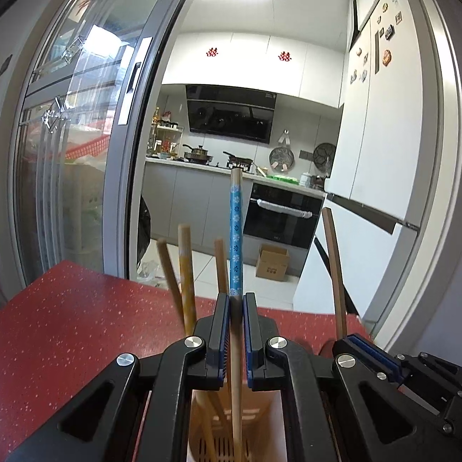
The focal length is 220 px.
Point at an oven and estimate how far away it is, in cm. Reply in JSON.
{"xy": [279, 215], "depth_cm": 180.1}
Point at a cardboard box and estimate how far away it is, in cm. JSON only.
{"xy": [273, 258], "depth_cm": 173.9}
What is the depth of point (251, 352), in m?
0.074
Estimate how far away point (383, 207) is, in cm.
52.4
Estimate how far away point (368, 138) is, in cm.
67.5
